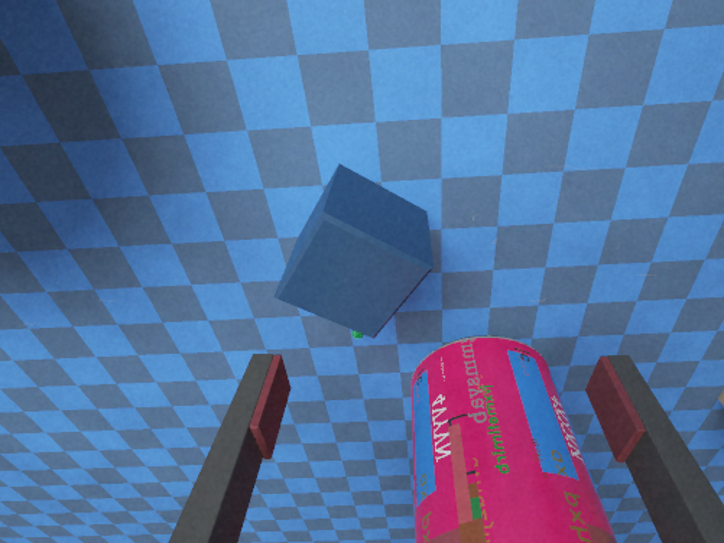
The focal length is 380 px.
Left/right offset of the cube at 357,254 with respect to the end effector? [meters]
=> Estimate: 0.024 meters left.
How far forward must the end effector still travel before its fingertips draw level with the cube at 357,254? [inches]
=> The cube at 357,254 is 0.3 inches ahead.
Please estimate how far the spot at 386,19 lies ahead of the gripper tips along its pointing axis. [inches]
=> Approximately 1.7 inches.
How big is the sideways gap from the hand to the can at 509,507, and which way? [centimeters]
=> 2.0 centimeters right or so.
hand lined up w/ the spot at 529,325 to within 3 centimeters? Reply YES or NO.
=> NO
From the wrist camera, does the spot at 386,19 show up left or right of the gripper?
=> Should be left.
